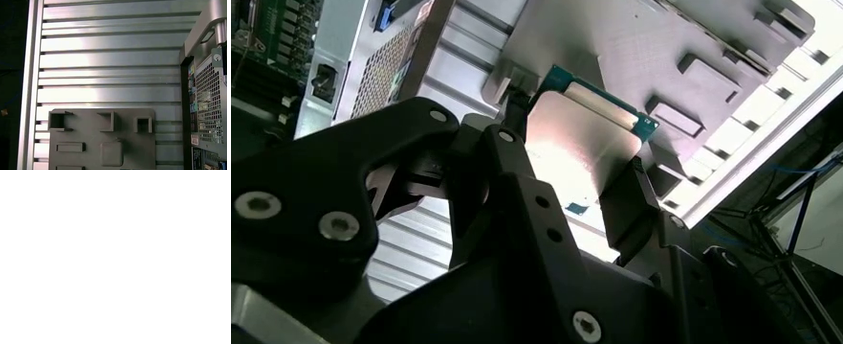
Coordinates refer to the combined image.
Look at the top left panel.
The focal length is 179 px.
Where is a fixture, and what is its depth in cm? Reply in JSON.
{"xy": [102, 151], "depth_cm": 22.1}
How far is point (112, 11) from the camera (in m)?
0.396
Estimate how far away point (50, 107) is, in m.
0.389
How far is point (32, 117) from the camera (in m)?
0.386
